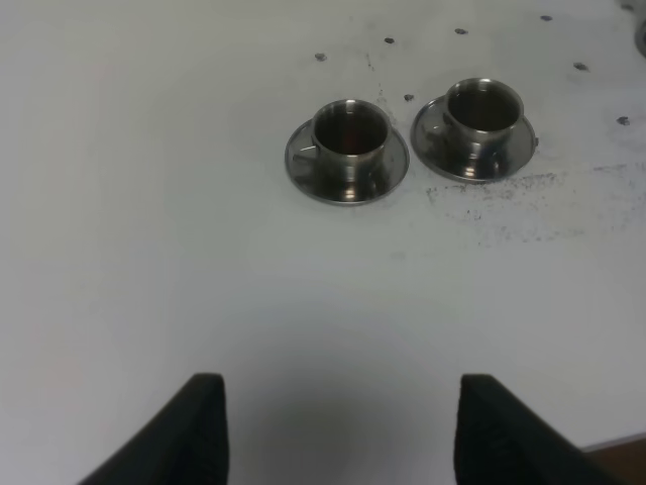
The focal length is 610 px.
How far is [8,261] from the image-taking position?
1.396 ft

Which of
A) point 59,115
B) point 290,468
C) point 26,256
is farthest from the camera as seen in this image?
point 59,115

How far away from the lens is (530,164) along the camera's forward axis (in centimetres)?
46.4

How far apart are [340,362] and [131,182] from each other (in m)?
0.21

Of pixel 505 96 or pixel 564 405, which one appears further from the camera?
pixel 505 96

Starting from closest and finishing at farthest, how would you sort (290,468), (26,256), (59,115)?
(290,468), (26,256), (59,115)

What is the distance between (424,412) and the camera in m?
0.36

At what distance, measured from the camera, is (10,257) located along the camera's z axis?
0.43 m

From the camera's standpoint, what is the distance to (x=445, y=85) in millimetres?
513

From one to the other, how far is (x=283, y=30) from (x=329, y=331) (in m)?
0.30

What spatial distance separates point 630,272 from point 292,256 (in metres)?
0.23

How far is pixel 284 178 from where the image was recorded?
462mm

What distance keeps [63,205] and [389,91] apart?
0.27 meters

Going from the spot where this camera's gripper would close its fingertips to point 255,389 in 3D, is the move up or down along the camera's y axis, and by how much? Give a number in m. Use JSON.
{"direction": "down", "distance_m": 0.057}

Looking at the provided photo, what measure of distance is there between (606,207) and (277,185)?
0.780 ft

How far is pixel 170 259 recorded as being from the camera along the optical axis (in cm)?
42.4

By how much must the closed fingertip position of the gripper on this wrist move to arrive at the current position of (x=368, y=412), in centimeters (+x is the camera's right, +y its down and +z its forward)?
(2.0, 6.8, 23.8)

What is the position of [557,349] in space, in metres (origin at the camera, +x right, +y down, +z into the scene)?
(0.140, 0.063, 0.378)

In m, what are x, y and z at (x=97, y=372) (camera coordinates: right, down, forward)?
(-0.142, 0.077, 0.379)

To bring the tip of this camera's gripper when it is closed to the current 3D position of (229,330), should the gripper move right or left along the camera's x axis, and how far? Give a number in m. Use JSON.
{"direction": "left", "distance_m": 0.067}

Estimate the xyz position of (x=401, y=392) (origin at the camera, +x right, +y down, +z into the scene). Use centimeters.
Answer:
(4.3, 8.7, 36.7)

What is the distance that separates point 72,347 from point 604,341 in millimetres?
331

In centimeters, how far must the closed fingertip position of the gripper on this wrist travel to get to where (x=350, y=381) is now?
25.4

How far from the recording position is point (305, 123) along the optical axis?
48.8cm

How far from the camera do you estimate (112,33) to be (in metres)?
0.56

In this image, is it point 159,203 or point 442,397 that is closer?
point 442,397

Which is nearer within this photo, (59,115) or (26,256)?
(26,256)
